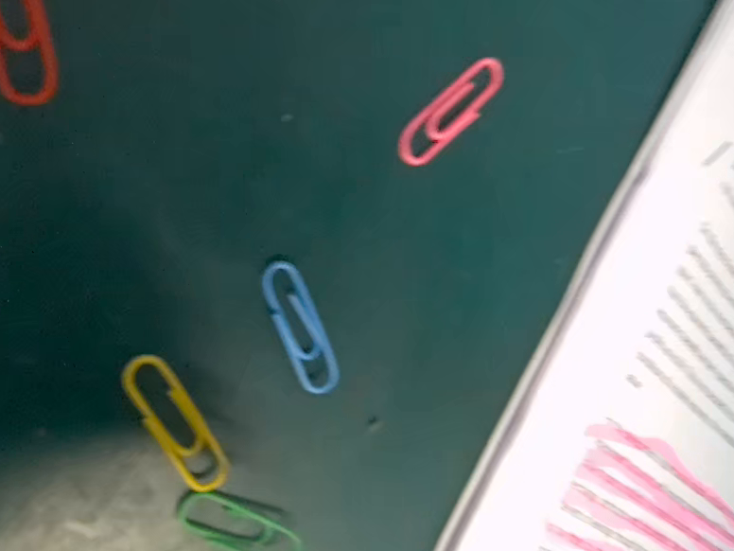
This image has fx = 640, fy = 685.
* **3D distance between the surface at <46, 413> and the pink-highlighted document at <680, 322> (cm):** 17.2
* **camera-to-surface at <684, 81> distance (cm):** 17.0
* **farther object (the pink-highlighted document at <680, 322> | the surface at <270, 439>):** pink-highlighted document at <680, 322>
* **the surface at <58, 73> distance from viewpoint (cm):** 8.7
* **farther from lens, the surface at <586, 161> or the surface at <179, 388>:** surface at <586, 161>
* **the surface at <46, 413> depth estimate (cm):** 9.8
